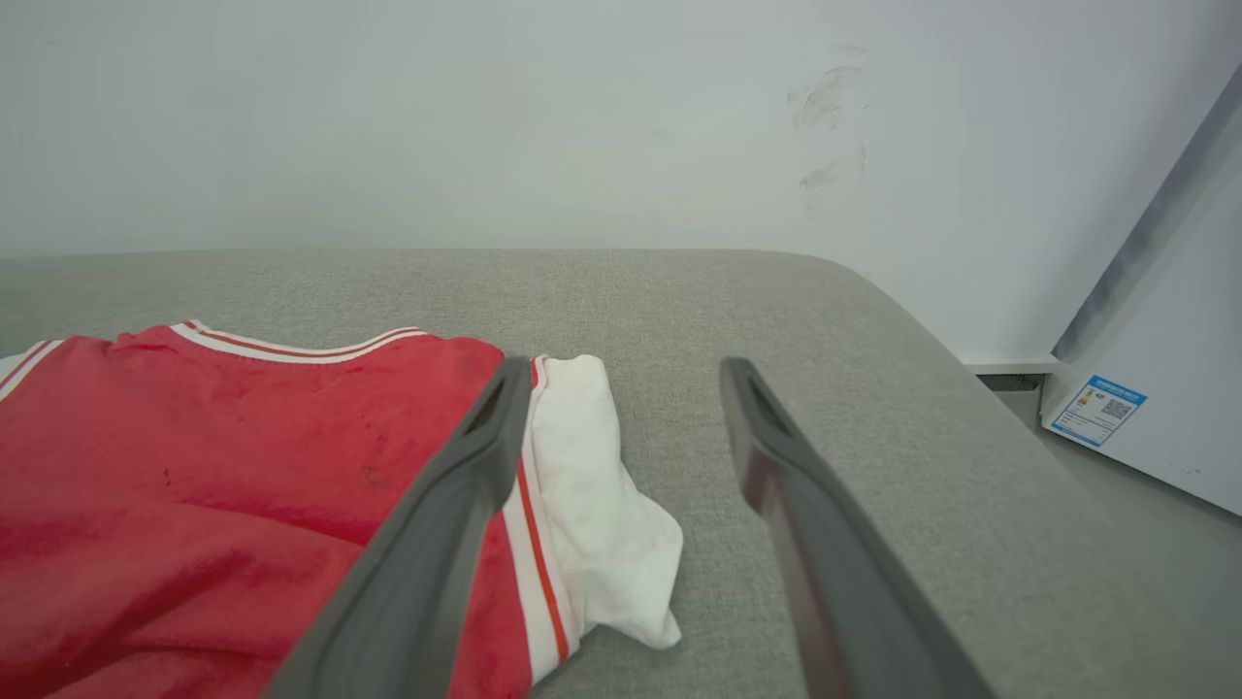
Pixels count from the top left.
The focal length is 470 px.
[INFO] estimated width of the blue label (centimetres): 11.3
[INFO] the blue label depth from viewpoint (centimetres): 70.8
